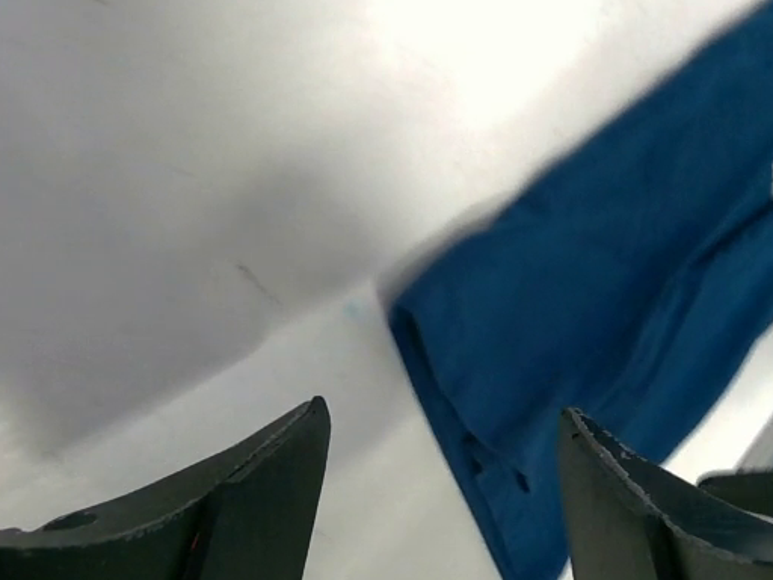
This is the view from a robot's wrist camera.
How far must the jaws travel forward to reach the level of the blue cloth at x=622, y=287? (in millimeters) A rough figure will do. 117 mm
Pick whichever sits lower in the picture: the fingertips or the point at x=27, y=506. the point at x=27, y=506
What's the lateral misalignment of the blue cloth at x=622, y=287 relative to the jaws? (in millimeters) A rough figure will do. 78 mm right
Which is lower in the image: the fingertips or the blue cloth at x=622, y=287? the fingertips
